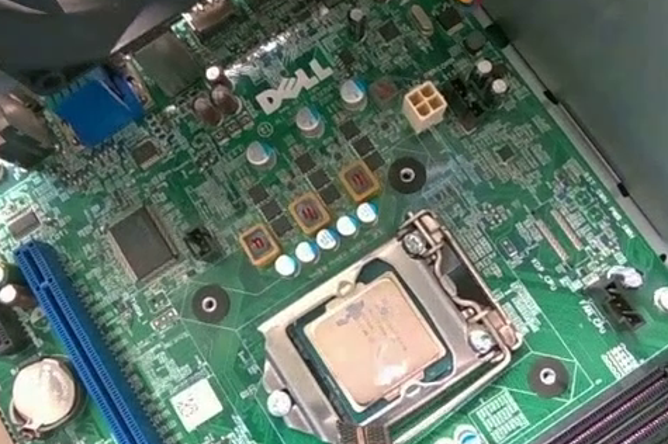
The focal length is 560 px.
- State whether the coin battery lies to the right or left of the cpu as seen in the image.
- left
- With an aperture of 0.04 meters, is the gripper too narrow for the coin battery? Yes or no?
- no
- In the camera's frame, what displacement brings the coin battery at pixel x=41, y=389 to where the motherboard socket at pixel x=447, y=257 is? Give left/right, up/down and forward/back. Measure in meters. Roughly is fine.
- right by 0.12 meters / up by 0.04 meters / forward by 0.00 meters
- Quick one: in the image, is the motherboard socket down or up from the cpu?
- up
